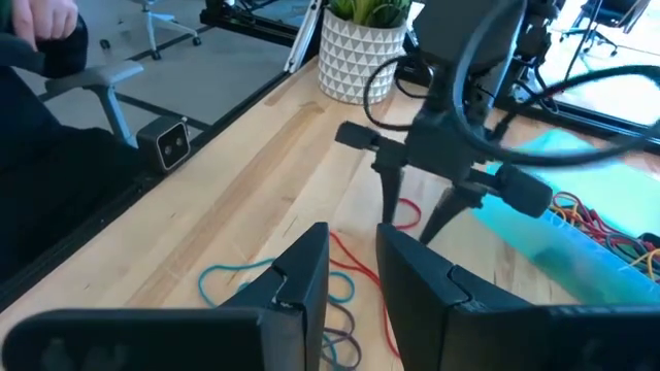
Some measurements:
Distance of the point at (468, 57) from the lens?
(a) 44.1 centimeters
(b) 20.5 centimeters
Answer: b
What's the depth to the point at (409, 40)?
(a) 212.7 centimeters
(b) 33.2 centimeters
(c) 114.5 centimeters
(d) 61.6 centimeters
Answer: d
depth of the point at (523, 54)
(a) 119.1 centimeters
(b) 525.8 centimeters
(c) 250.3 centimeters
(d) 56.7 centimeters
Answer: d
What's the distance from my viewpoint to the point at (143, 81)?
(a) 213.0 centimeters
(b) 95.9 centimeters
(c) 142.9 centimeters
Answer: a
Is the point at (582, 171) less than 20 centimeters away from where the picture was taken?
(a) Yes
(b) No
Answer: b
Distance of the point at (150, 28) from the lens?
(a) 134.3 centimeters
(b) 249.7 centimeters
Answer: b
Depth reading at the point at (596, 211)?
(a) 20.6 centimeters
(b) 43.6 centimeters
(c) 195.2 centimeters
(d) 92.2 centimeters
Answer: b
